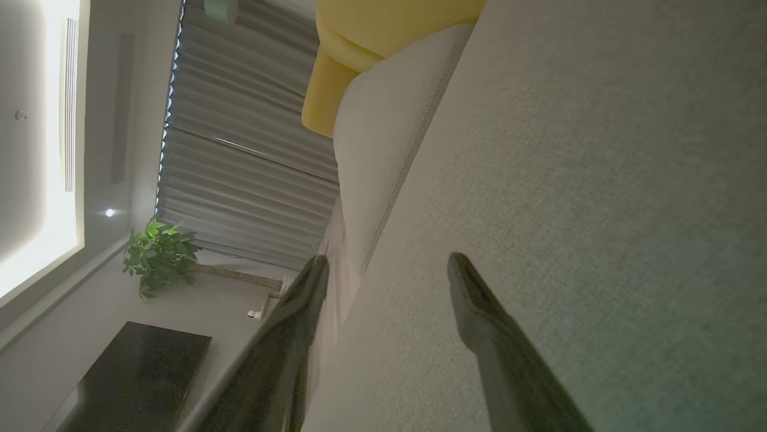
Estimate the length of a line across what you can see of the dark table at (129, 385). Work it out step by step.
Actual span ≈ 73.4 cm
Opposite edges: (90, 368), (181, 408)
Apparent span = sqrt((181 - 90)^2 + (408 - 368)^2) = 99 px
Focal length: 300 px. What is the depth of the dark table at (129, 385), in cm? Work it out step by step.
Depth = focal length * actual span / apparent span = 300 * 73.4 / 99 = 222.4 cm
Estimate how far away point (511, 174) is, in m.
0.188
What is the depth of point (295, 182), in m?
3.713
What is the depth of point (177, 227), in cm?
323.3
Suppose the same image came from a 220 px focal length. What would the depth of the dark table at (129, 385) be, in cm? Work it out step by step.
Depth = focal length * actual span / apparent span = 220 * 73.4 / 99 = 163.1 cm
